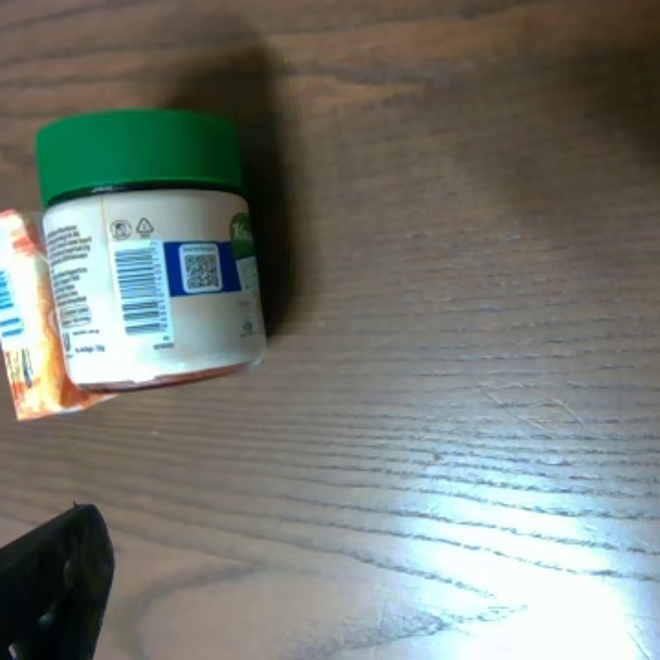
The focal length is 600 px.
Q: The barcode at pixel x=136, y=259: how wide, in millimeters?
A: 12 mm.
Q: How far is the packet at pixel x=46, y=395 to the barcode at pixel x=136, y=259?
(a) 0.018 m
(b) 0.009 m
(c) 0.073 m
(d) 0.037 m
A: c
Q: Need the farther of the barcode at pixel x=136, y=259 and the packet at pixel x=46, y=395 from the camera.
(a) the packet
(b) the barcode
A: a
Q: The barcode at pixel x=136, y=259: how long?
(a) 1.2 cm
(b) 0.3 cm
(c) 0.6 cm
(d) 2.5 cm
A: d
